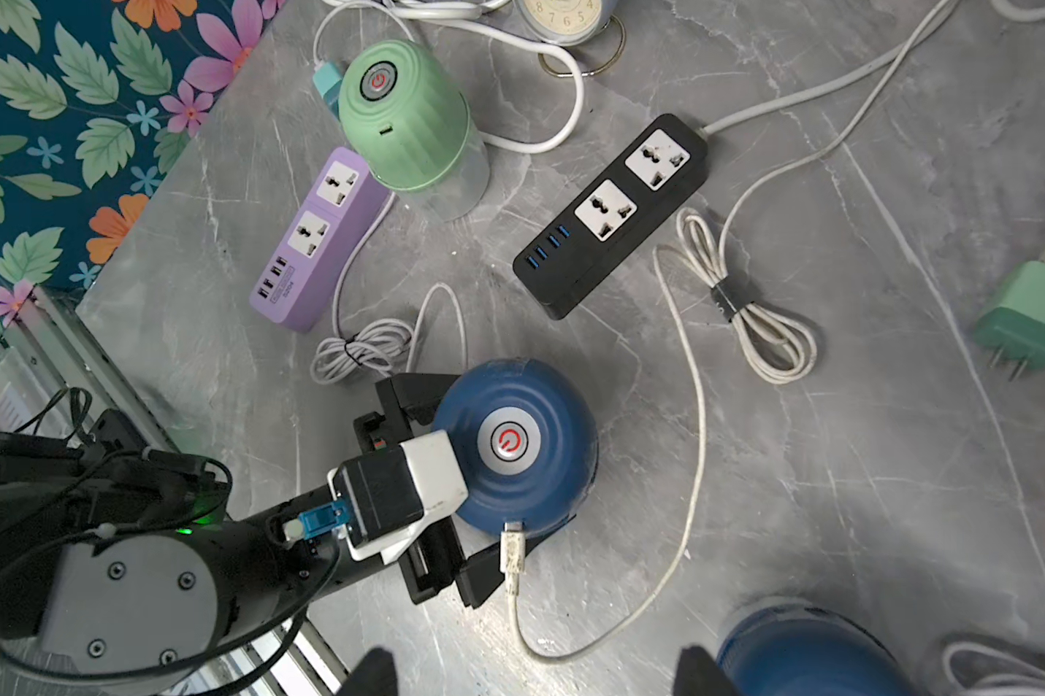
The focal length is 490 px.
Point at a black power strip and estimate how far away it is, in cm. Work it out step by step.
Position in the image: (656, 174)
Edges: (586, 186), (642, 243)
Apparent size = √((642 − 586)² + (243 − 186)²) = 80 px
Physical size ≈ 5.7 cm
Depth = focal length × physical size / apparent size = 490 × 5.7 / 80 = 34.9 cm
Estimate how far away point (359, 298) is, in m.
0.449
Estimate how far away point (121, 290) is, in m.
0.551
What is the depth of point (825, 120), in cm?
35.5
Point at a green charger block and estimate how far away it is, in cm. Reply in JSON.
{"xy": [1035, 323], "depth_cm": 27.4}
